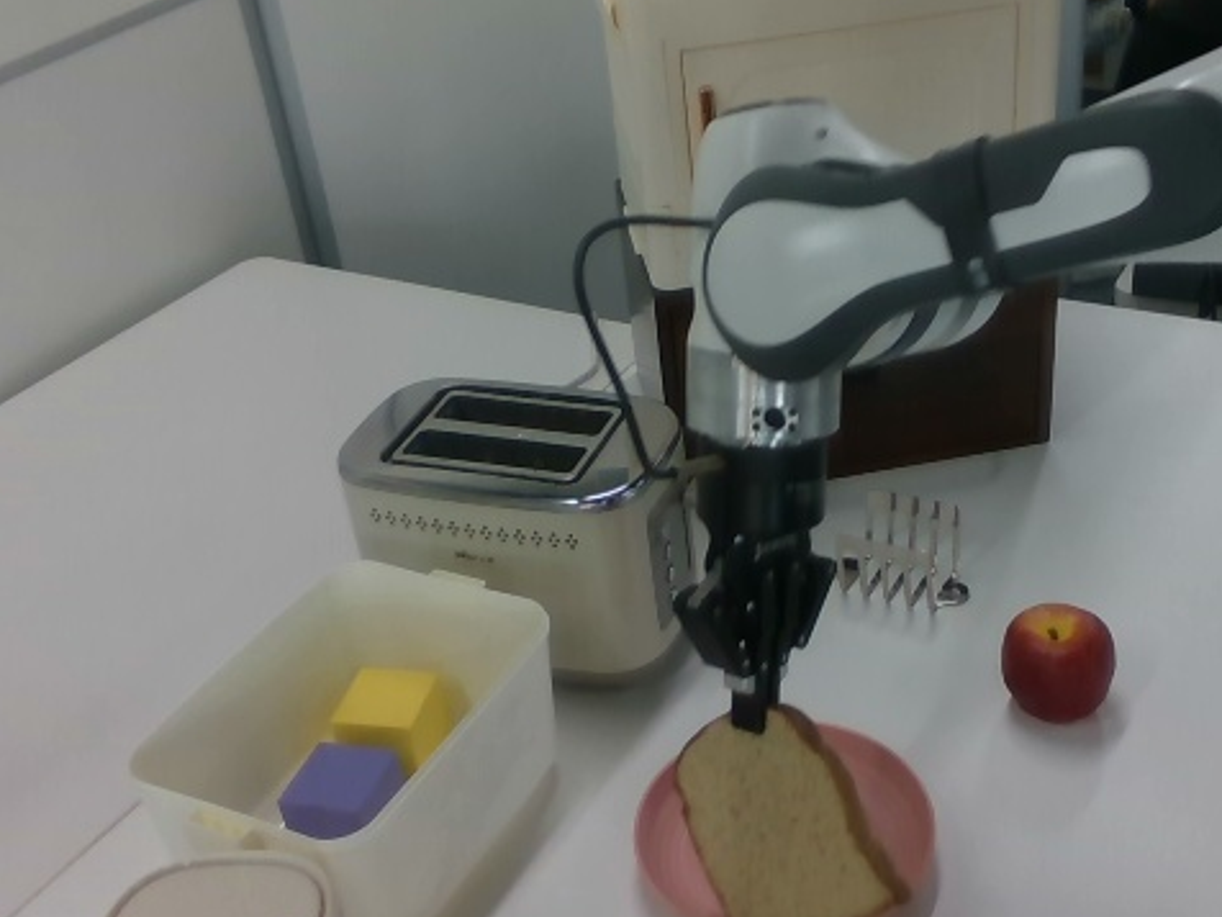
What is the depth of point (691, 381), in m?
0.869
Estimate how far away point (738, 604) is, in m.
0.885
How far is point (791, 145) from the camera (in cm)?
81.8
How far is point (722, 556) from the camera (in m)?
0.876
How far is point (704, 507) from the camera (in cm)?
88.1
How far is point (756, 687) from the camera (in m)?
0.911
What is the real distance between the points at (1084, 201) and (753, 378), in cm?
24.7
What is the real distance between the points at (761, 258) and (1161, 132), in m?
0.183
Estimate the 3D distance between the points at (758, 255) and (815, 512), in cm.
21.0
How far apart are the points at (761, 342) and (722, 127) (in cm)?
16.0
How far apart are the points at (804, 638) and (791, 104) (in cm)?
31.4
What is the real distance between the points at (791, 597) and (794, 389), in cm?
13.5
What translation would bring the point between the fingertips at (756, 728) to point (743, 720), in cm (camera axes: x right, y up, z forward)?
-0.8, 0.7, -1.7
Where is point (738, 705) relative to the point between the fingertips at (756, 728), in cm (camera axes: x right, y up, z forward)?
-1.1, 1.6, -1.6
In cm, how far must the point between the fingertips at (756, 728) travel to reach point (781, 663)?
4.3
